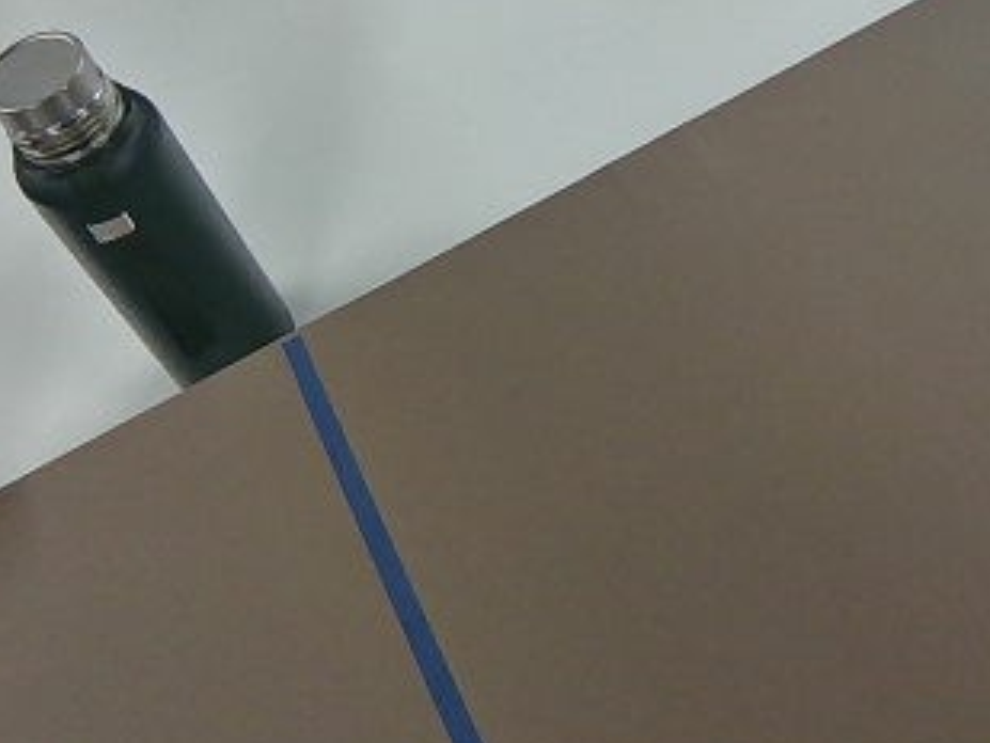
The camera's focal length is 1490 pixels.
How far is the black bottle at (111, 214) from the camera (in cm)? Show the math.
Actual size ≈ 6.5 cm
Edges: (67, 245), (189, 163)
Size in pixels = √((189 - 67)² + (245 - 163)²) = 147 px
Distance from the camera = focal length × actual size / size in pixels = 1490 × 6.5 / 147 = 65.9 cm
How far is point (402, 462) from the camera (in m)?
0.631
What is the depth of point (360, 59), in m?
0.954
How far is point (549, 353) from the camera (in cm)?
65.1
